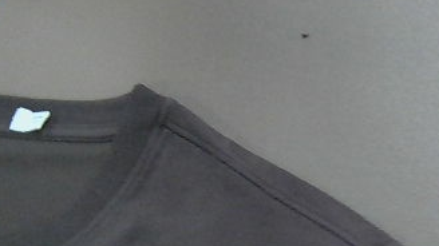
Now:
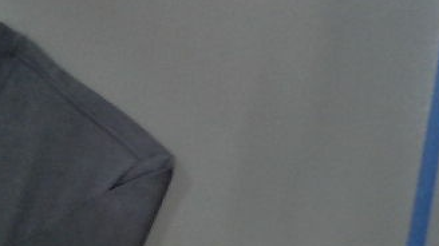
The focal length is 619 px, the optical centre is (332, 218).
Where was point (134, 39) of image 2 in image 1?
[325, 99]
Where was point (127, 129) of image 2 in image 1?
[337, 215]
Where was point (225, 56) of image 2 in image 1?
out of view
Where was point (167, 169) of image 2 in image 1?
out of view
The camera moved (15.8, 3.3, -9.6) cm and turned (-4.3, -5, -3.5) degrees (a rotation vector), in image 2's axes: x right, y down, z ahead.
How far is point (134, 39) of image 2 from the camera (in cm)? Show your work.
Same point in image 1: (325, 99)
Lens distortion: small
Corrected for the turn = (325, 99) rotated by (4.3, 5, 3.5) degrees = (388, 51)
Disparity in x = 388 - 134 = 254 px
Pixels from centre = 388 - 332 = 56 px
Depth = (focal length * move right - pixels from centre * move ahead) / disparity = (619 * 15.8 - 56 * (-9.6)) / 254 = (9780.2 - (-537.6)) / 254 = 10317.8 / 254 = 40.6 cm
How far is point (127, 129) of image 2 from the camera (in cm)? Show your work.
Same point in image 1: (337, 215)
Lens distortion: small
Corrected for the turn = (337, 215) rotated by (4.3, 5, 3.5) degrees = (393, 170)
Disparity in x = 393 - 127 = 266 px
Pixels from centre = 393 - 332 = 61 px
Depth = (focal length * move right - pixels from centre * move ahead) / disparity = (619 * 15.8 - 61 * (-9.6)) / 266 = (9780.2 - (-585.6)) / 266 = 10365.8 / 266 = 39.0 cm
